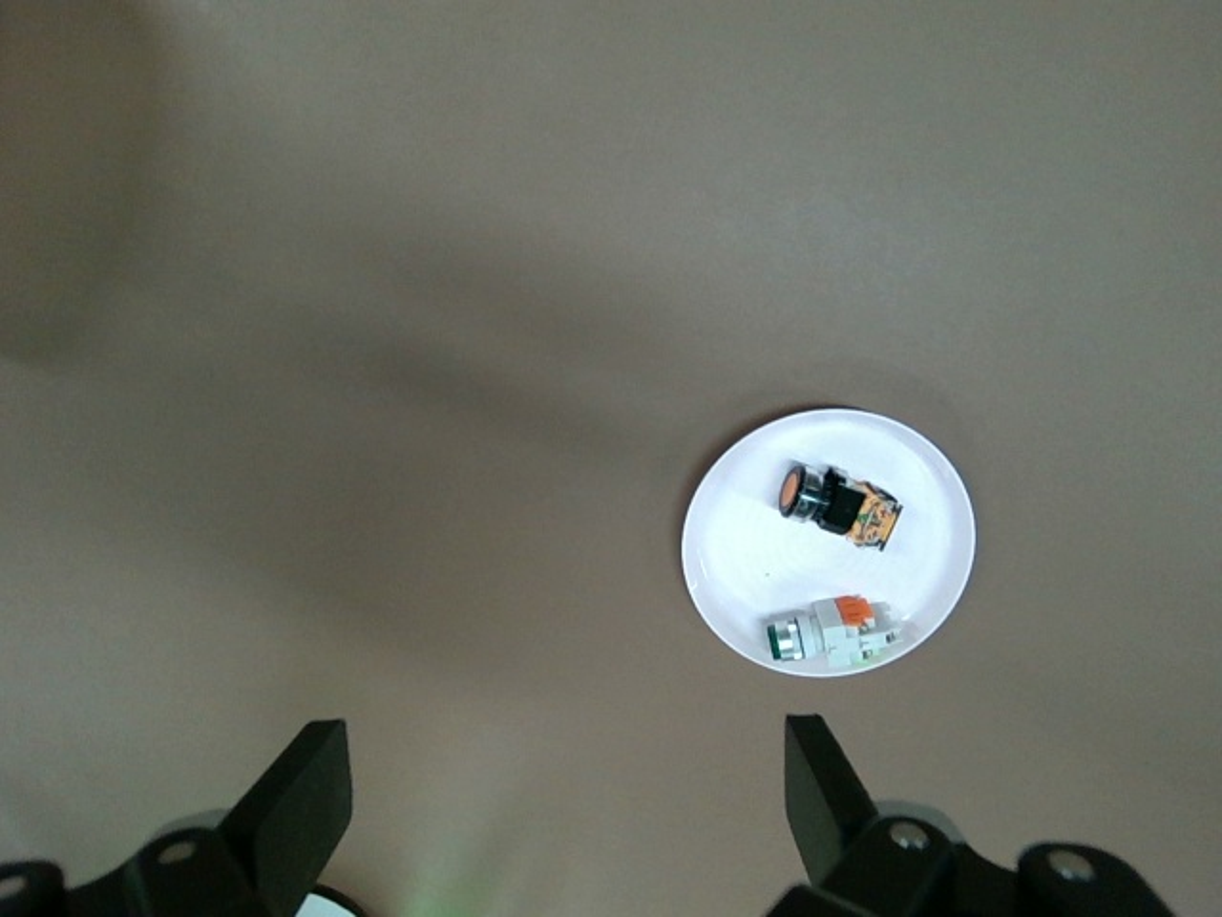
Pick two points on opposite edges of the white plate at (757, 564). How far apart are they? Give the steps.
Physical span ≈ 18.5 cm
Edge pixels: (682, 542), (974, 542)
Span in pixels = 974 - 682 = 292 px
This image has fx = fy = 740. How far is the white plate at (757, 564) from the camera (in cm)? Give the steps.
Depth = focal length * physical span / span in pixels = 740 * 18.5 / 292 = 46.9 cm
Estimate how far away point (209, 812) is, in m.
0.59
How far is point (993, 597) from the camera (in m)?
0.49
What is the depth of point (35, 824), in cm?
61.1
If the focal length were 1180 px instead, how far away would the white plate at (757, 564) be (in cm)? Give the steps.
Depth = focal length * physical span / span in pixels = 1180 * 18.5 / 292 = 74.8 cm
